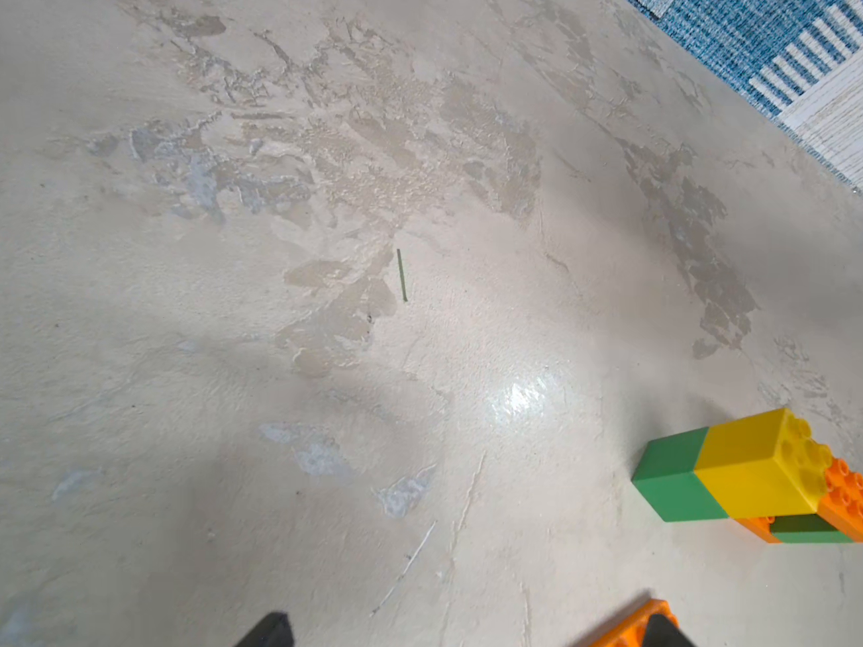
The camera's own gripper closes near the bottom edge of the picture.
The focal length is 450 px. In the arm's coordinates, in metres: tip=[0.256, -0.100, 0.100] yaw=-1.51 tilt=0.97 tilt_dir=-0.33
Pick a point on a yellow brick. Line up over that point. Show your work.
Yellow brick: at (763, 465)
Where the gripper would land: (359, 615)
Offset right in the picture ~ 0.151 m
Offset up in the picture ~ 0.054 m
Picture right, in the arm's axes = (cos(yaw), sin(yaw)) = (cos(-1.51), sin(-1.51)) = (0.061, -0.998)
Picture up, in the arm's axes = (-sin(yaw), cos(yaw)) = (0.998, 0.061)
Move = offset right * picture right + offset up * picture up = 0.151 * (0.061, -0.998) + 0.054 * (0.998, 0.061) = (0.063, -0.147) m
Target = tip + move = (0.256, -0.100) + (0.063, -0.147) = (0.319, -0.247) m
Distance to move = sqrt(0.063**2 + (-0.147)**2) = 0.160 m
Already lined up (within 0.02 m)? 0.160 >= 0.02, so no
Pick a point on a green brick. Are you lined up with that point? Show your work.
Green brick: at (665, 481)
Where the gripper would land: (359, 615)
Offset right in the picture ~ 0.149 m
Offset up in the picture ~ 0.056 m
Picture right, in the arm's axes = (cos(yaw), sin(yaw)) = (cos(-1.51), sin(-1.51)) = (0.061, -0.998)
Picture up, in the arm's axes = (-sin(yaw), cos(yaw)) = (0.998, 0.061)
Move = offset right * picture right + offset up * picture up = 0.149 * (0.061, -0.998) + 0.056 * (0.998, 0.061) = (0.065, -0.145) m
Target = tip + move = (0.256, -0.100) + (0.065, -0.145) = (0.321, -0.245) m
Distance to move = sqrt(0.065**2 + (-0.145)**2) = 0.159 m
Lined up (within 0.02 m)? 0.159 >= 0.02, so no
